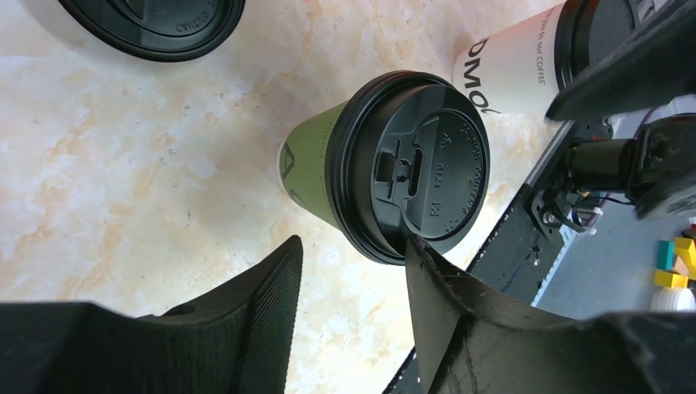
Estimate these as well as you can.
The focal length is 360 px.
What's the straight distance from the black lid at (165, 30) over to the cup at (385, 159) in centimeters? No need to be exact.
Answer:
~15 cm
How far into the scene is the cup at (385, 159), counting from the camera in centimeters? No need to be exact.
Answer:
~14 cm
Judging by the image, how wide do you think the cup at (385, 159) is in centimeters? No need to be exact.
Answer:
~9 cm
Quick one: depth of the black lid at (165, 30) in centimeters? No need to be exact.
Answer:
~19 cm
